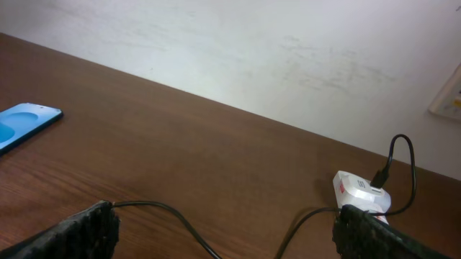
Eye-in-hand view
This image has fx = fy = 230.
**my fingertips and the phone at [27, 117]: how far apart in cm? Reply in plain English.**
About 43.6cm straight-line.

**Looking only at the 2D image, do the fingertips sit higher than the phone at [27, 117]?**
No.

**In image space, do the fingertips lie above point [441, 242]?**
Yes.

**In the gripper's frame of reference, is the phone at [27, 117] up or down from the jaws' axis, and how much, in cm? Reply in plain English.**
It's 6.9cm down.

